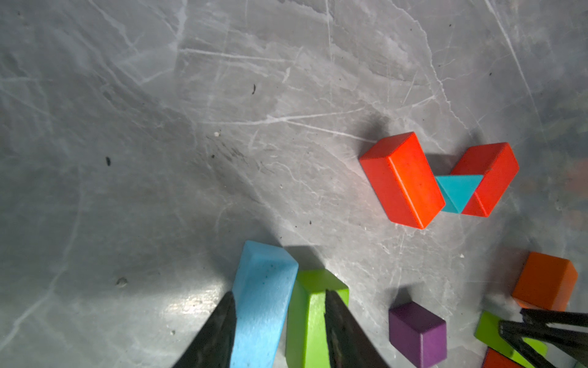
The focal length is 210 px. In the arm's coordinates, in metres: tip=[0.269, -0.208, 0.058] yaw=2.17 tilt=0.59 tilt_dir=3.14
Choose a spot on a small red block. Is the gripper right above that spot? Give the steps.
Small red block: at (395, 164)
Spot straight below the gripper: (275, 284)
Offset right in the picture ≈ 0.082 m
Offset up in the picture ≈ 0.063 m
Picture right, in the arm's axes = (cos(yaw), sin(yaw)) = (cos(2.17), sin(2.17)) = (-0.564, 0.826)
Picture up, in the arm's axes = (-sin(yaw), cos(yaw)) = (-0.826, -0.564)
Move = offset right · picture right + offset up · picture up = 0.082 · (-0.564, 0.826) + 0.063 · (-0.826, -0.564) = (-0.098, 0.032) m
New position = tip + move = (0.269, -0.208) + (-0.098, 0.032) = (0.171, -0.176) m
Distance to move = √((-0.098)² + 0.032²) = 0.103 m
Lined up (within 0.02 m)? 0.103 ≥ 0.02, so no
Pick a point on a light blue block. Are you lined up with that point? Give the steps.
Light blue block: at (458, 187)
Spot straight below the gripper: (275, 284)
Offset right in the picture ≈ 0.143 m
Offset up in the picture ≈ 0.048 m
Picture right, in the arm's axes = (cos(yaw), sin(yaw)) = (cos(2.17), sin(2.17)) = (-0.564, 0.826)
Picture up, in the arm's axes = (-sin(yaw), cos(yaw)) = (-0.826, -0.564)
Move = offset right · picture right + offset up · picture up = 0.143 · (-0.564, 0.826) + 0.048 · (-0.826, -0.564) = (-0.120, 0.091) m
New position = tip + move = (0.269, -0.208) + (-0.120, 0.091) = (0.149, -0.117) m
Distance to move = √((-0.120)² + 0.091²) = 0.151 m
Lined up (within 0.02 m)? 0.151 ≥ 0.02, so no
